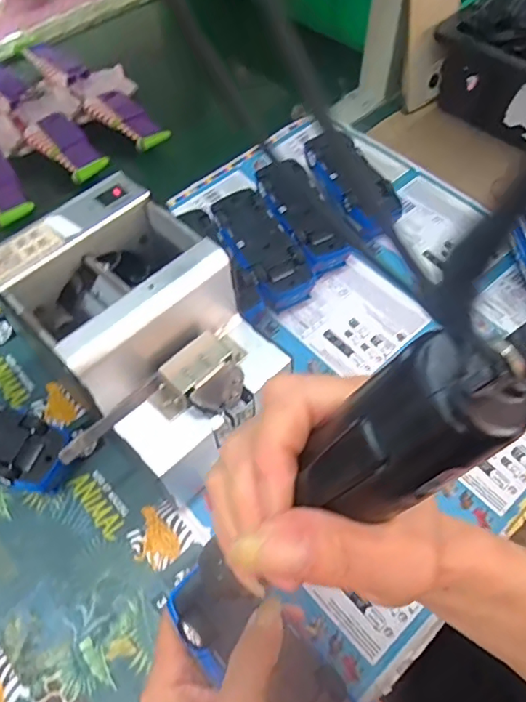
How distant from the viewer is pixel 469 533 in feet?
0.827

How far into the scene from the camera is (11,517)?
1.292 feet

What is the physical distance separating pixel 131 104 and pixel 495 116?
43.6cm

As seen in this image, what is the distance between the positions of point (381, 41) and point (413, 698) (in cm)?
72.6

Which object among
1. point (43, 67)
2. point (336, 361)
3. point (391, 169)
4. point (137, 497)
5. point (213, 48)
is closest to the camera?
point (137, 497)

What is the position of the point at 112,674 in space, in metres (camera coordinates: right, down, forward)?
(-0.098, 0.211, 0.339)

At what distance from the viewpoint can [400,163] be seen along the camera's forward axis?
1.962 feet

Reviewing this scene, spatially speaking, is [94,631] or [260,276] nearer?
[94,631]

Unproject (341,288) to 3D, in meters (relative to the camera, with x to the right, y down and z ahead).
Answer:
(0.075, -0.059, 0.497)

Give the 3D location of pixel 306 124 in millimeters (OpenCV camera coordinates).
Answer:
(53, -271, 623)

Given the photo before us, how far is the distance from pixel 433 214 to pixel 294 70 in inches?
16.57

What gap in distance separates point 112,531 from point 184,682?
133 millimetres

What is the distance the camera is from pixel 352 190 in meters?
0.532

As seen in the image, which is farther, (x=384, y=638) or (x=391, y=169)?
(x=391, y=169)

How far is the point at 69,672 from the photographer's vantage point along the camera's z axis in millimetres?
341

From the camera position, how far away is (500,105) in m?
0.585

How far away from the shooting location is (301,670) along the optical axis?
295 mm

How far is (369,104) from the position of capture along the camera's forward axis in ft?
2.135

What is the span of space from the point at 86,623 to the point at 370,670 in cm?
19.2

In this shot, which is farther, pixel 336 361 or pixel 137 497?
pixel 336 361

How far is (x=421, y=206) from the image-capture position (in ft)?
1.825

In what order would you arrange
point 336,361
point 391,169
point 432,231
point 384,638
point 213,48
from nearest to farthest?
point 384,638 < point 336,361 < point 432,231 < point 391,169 < point 213,48

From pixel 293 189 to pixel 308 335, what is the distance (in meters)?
0.154
